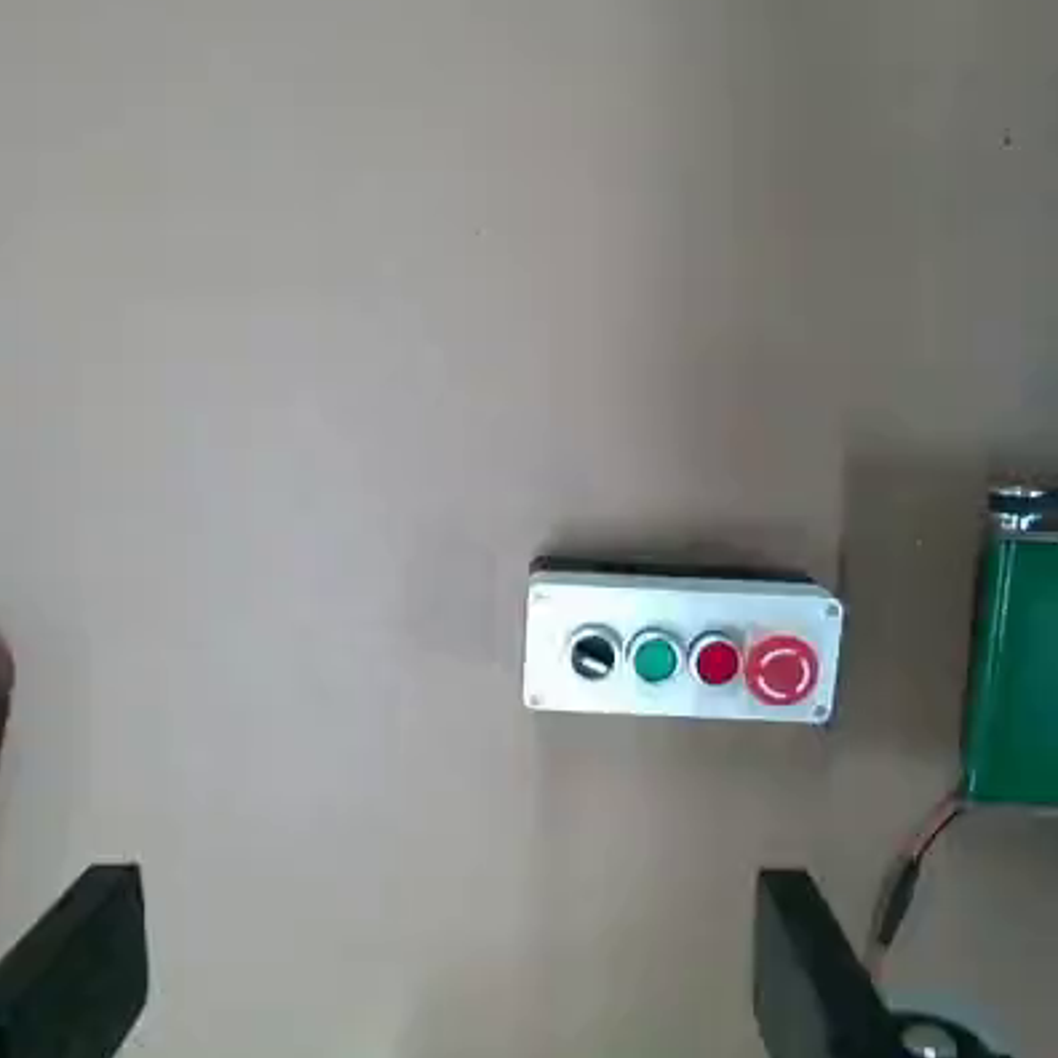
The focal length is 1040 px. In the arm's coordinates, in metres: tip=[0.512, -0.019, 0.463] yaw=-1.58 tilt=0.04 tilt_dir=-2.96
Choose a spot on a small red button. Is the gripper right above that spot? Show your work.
Small red button: pixel (784, 666)
Going straight down, the gripper lands at: (505, 504)
Gap right in the picture ≈ 0.148 m
Gap up in the picture ≈ -0.076 m
Picture right, in the arm's axes = (cos(yaw), sin(yaw)) = (cos(-1.58), sin(-1.58)) = (-0.009, -1.000)
Picture up, in the arm's axes = (-sin(yaw), cos(yaw)) = (1.000, -0.009)
Move = gap right × picture right + gap up × picture up = 0.148 × (-0.009, -1.000) + (-0.076) × (1.000, -0.009) = (-0.077, -0.147) m
Target = tip + move = (0.512, -0.019) + (-0.077, -0.147) = (0.435, -0.166) m
Length of the move = √((-0.077)² + (-0.147)²) = 0.166 m
Lined up (within 0.02 m)? 0.166 ≥ 0.02, so no
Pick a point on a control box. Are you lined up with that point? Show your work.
Control box: pixel (629, 642)
Going straight down, the gripper lands at: (505, 504)
Gap right in the picture ≈ 0.068 m
Gap up in the picture ≈ -0.066 m
Picture right, in the arm's axes = (cos(yaw), sin(yaw)) = (cos(-1.58), sin(-1.58)) = (-0.009, -1.000)
Picture up, in the arm's axes = (-sin(yaw), cos(yaw)) = (1.000, -0.009)
Move = gap right × picture right + gap up × picture up = 0.068 × (-0.009, -1.000) + (-0.066) × (1.000, -0.009) = (-0.067, -0.067) m
Target = tip + move = (0.512, -0.019) + (-0.067, -0.067) = (0.445, -0.086) m
Length of the move = √((-0.067)² + (-0.067)²) = 0.095 m
Lined up (within 0.02 m)? 0.095 ≥ 0.02, so no
